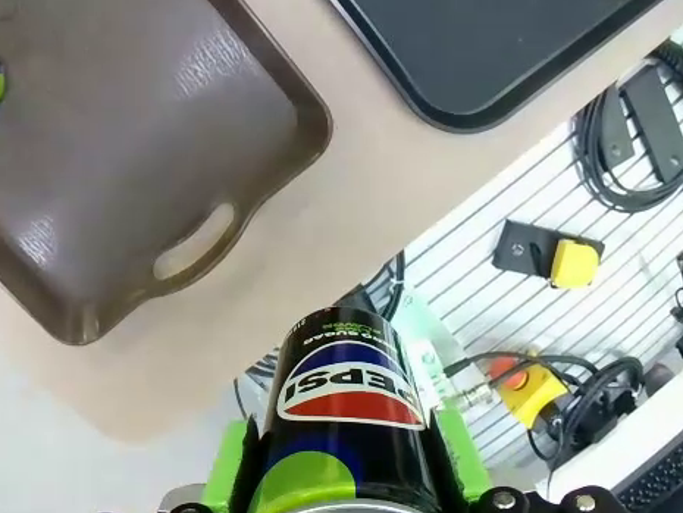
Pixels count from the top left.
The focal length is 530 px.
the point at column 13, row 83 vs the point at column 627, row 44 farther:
The point at column 627, row 44.
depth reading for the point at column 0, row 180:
36.0 cm.
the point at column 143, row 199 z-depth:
38.8 cm.
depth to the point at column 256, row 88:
37.0 cm.
